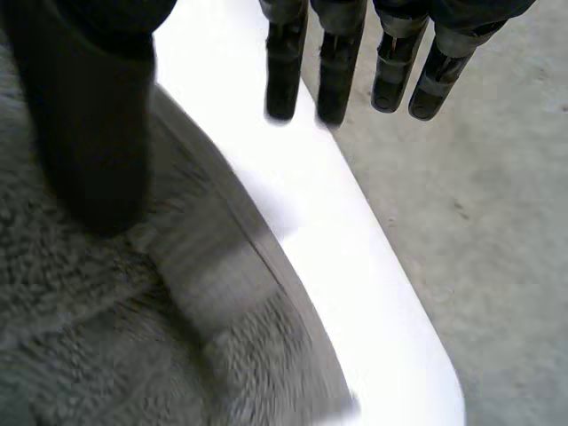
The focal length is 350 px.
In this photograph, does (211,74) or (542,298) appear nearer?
(211,74)

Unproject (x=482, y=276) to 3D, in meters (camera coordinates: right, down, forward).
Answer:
(0.277, 0.091, 0.478)

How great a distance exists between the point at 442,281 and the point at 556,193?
0.180 metres

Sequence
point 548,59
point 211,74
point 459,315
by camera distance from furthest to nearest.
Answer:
point 459,315
point 548,59
point 211,74

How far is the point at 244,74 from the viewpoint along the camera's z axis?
0.373 metres

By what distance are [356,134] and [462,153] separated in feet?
0.490

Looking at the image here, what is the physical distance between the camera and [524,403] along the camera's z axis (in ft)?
1.560

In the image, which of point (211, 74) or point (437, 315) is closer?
point (211, 74)

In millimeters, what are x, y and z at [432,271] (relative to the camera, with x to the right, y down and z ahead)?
(221, 89, 507)

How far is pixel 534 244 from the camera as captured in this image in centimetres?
44.6

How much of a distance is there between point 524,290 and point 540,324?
0.048m

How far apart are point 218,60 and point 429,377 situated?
1.360ft

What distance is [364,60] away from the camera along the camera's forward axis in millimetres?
508

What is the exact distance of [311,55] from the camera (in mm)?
541

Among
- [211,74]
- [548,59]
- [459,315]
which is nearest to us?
[211,74]

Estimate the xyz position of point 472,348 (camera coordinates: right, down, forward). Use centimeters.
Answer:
(27.4, 19.8, 49.7)

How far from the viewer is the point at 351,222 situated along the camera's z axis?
0.442m

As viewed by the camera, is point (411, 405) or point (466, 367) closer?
point (411, 405)

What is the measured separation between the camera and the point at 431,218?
498 millimetres

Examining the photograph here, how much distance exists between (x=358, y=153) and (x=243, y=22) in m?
0.243

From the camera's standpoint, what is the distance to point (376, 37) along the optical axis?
497mm

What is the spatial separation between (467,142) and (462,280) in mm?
192

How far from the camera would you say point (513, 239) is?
0.456 meters
